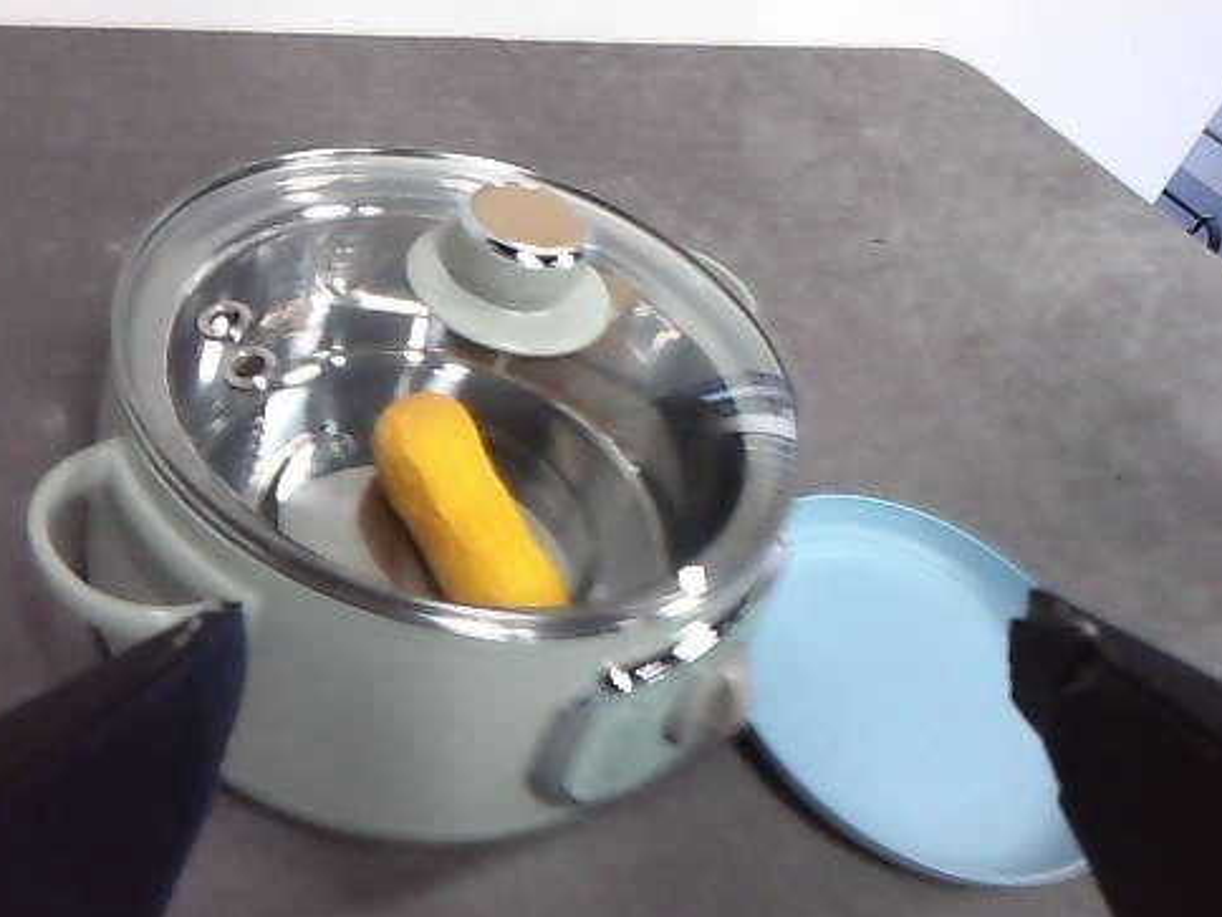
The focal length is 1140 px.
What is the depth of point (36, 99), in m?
0.667
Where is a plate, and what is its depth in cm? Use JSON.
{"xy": [882, 713], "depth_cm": 50.4}
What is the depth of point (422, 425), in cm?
44.0
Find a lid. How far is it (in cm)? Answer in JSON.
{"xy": [316, 286], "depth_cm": 44.8}
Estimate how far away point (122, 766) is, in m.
0.104
